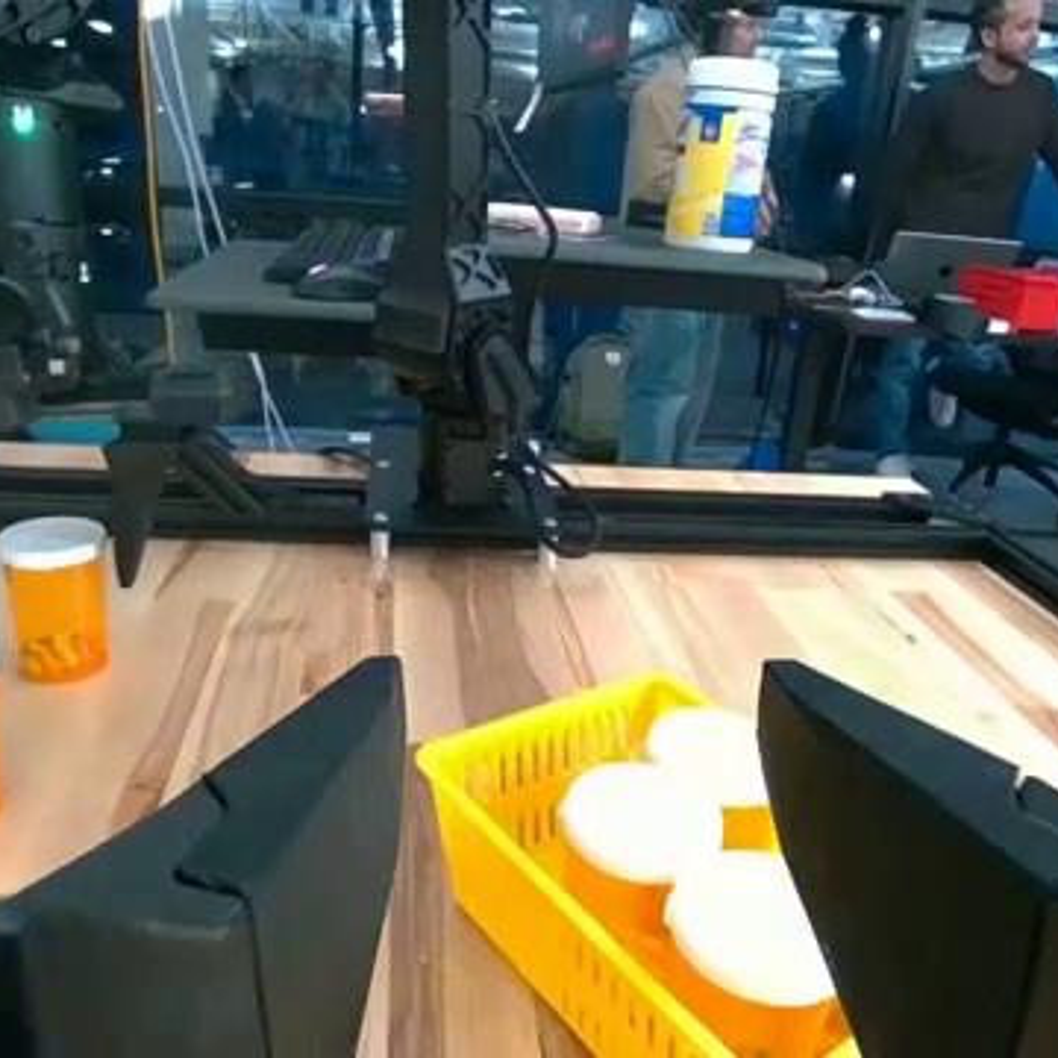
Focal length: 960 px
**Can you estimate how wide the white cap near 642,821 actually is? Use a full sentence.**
The physical width of the white cap near 642,821 comes out to 4.6 cm.

